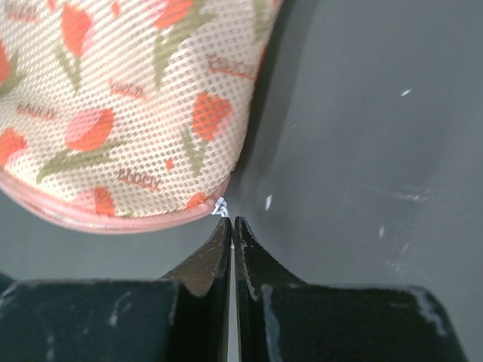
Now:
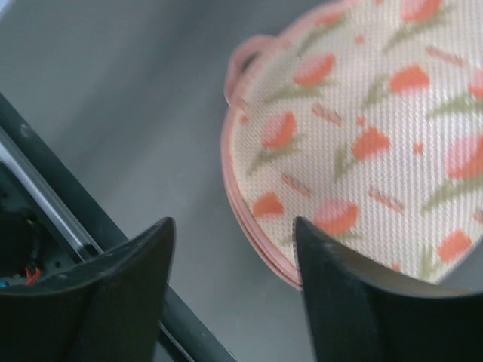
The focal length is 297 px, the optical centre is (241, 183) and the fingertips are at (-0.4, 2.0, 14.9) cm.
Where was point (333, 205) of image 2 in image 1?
[83, 119]
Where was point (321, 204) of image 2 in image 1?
[70, 123]
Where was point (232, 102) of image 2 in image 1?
out of view
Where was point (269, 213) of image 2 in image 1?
[12, 153]
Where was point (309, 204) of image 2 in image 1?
[56, 127]
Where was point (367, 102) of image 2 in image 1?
out of view
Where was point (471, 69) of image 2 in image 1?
out of view
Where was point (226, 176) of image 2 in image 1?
out of view
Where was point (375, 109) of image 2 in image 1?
out of view
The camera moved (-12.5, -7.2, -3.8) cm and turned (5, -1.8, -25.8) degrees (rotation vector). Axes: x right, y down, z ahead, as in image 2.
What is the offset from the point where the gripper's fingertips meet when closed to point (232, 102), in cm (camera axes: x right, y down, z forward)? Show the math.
Same point in image 1: out of view, so can't triangulate
Depth ≈ 21.3 cm
Right of the camera = (x - centre x) * depth / focal length = (232 - 241) * 21.3 / 297 = -0.6 cm
Down from the camera = (y - centre y) * depth / focal length = (102 - 183) * 21.3 / 297 = -5.8 cm
Offset = (right, down, depth) - fingertips = (-0.6, -5.8, 21.3) - (-0.4, 2.0, 14.9) = (-0.2, -7.8, 6.4) cm
Between the fingers? no
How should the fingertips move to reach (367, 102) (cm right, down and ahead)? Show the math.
Same point in image 1: out of view, so can't triangulate
Depth ≈ 18.6 cm
Right of the camera = (x - centre x) * depth / focal length = (367 - 241) * 18.6 / 297 = 7.9 cm
Down from the camera = (y - centre y) * depth / focal length = (102 - 183) * 18.6 / 297 = -5.1 cm
Offset = (right, down, depth) - fingertips = (7.9, -5.1, 18.6) - (-0.4, 2.0, 14.9) = (8.3, -7.1, 3.7) cm
Between the fingers? no
